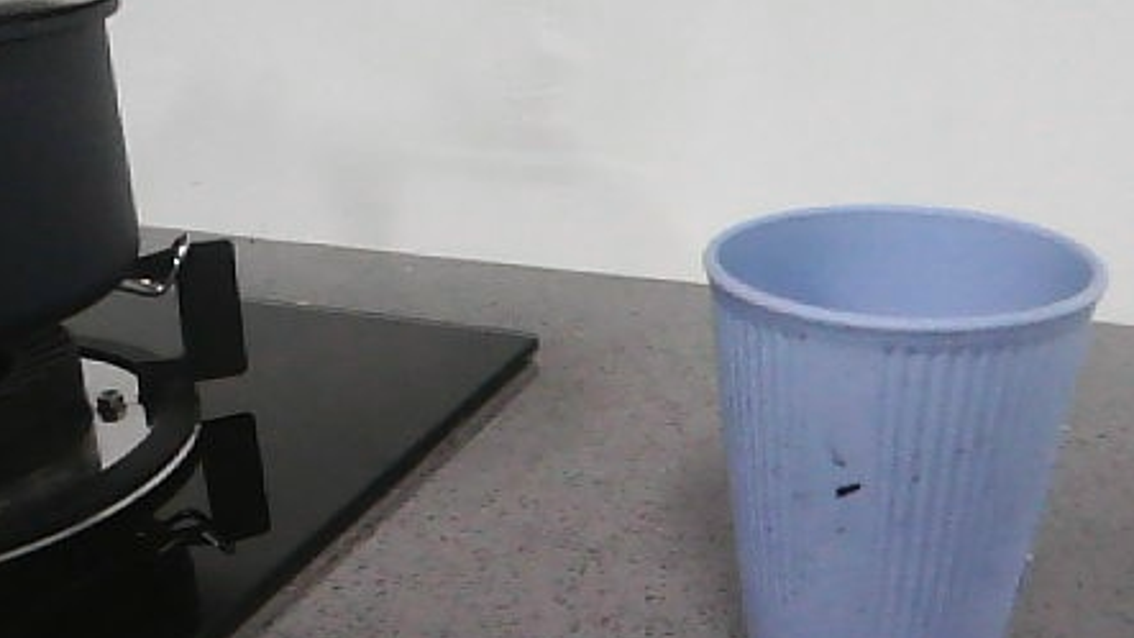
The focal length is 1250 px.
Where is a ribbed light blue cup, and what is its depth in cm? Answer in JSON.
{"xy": [902, 344], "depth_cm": 22.8}
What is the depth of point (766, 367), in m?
0.25
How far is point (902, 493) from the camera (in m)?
0.24
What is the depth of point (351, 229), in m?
0.64
